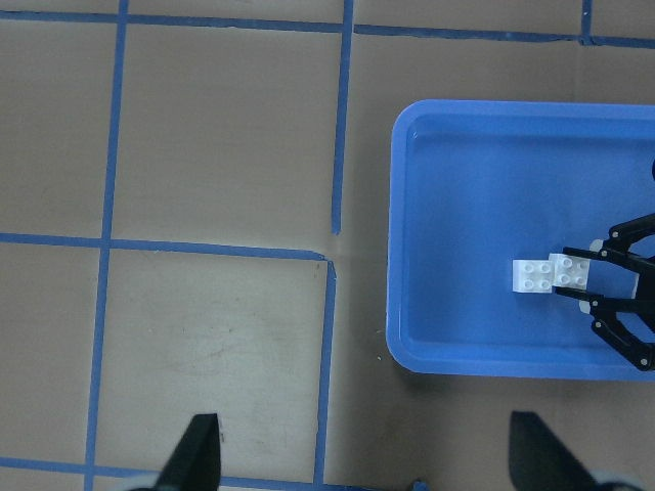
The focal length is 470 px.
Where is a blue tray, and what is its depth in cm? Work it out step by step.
Location: (498, 183)
Endpoints: (519, 376), (526, 103)
Span in the image = sqrt((526 - 519)^2 + (376 - 103)^2) = 273 px
Real span ≈ 26.3 cm
Distance = focal length * real span / span in the image = 470 * 26.3 / 273 = 45.3 cm
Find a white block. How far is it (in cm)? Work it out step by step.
Location: (569, 268)
Endpoints: (554, 269), (587, 274)
Span in the image = sqrt((587 - 554)^2 + (274 - 269)^2) = 33 px
Real span ≈ 3.3 cm
Distance = focal length * real span / span in the image = 470 * 3.3 / 33 = 47.0 cm
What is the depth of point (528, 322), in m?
0.486
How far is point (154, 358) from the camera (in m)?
0.499
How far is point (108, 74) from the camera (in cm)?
50.6
